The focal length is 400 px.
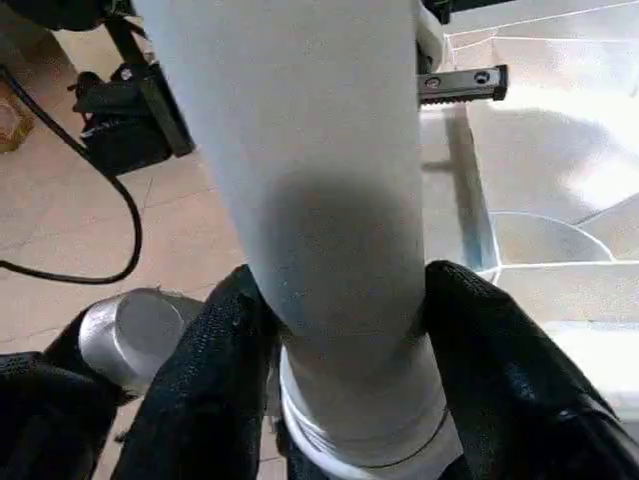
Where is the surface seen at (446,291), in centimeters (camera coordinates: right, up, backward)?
(2.9, -1.1, -8.8)

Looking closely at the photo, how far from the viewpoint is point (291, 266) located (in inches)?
2.91

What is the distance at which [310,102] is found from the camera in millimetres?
56

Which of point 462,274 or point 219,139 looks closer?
point 219,139

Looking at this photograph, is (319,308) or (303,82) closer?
(303,82)

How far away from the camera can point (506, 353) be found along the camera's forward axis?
2.73 inches

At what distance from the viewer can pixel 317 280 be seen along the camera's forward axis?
7.5 centimetres

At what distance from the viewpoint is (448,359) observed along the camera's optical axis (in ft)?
0.279

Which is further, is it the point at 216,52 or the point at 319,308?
the point at 319,308

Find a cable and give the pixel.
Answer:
(129, 204)

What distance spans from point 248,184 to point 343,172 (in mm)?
16

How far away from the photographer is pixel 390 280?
0.254 feet

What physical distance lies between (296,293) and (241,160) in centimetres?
2.9

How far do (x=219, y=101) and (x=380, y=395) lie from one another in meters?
0.077

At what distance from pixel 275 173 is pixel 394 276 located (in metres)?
0.032

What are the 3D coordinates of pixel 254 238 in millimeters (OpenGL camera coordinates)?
(-12, 1, -74)

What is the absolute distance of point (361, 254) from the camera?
0.235ft

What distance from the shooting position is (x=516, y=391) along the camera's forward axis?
0.064 m
